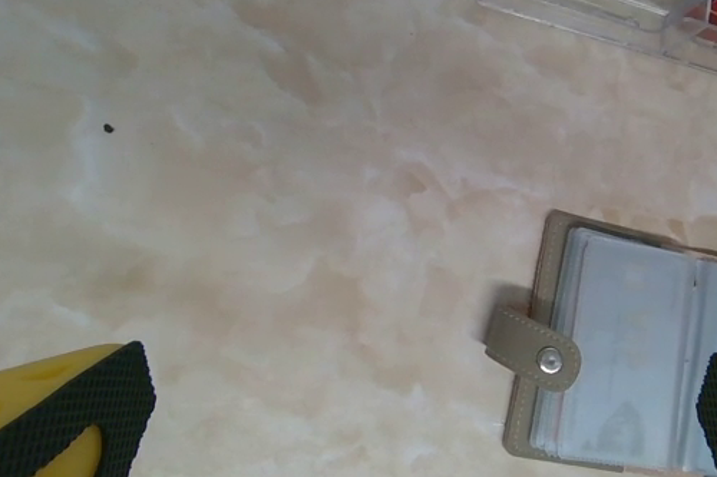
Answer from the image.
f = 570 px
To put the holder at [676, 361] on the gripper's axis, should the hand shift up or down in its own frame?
down
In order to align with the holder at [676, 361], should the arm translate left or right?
right
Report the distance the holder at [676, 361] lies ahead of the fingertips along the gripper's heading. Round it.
about 12 cm
